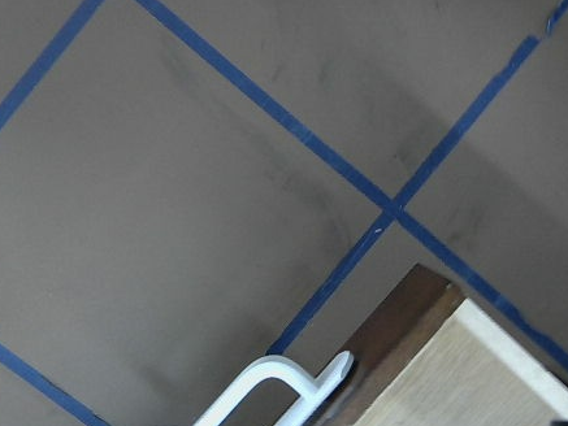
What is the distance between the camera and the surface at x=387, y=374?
around 240mm
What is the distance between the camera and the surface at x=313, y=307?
around 424mm
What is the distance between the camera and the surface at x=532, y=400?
around 306mm
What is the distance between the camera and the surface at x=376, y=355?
around 253mm
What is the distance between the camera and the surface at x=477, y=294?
around 428mm
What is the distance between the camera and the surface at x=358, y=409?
around 241mm
